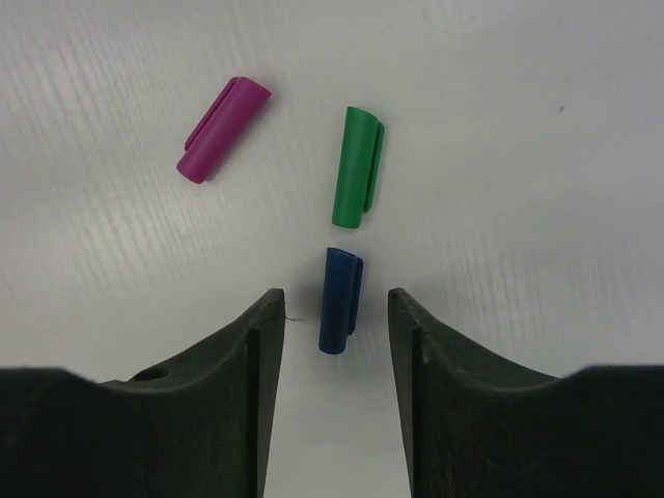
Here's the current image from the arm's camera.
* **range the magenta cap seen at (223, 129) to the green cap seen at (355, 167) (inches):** 1.9
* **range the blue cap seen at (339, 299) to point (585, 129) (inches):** 4.4
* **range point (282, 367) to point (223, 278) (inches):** 1.8
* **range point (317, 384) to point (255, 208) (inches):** 3.1
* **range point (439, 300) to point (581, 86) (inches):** 3.7
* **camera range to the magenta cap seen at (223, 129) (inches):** 5.5
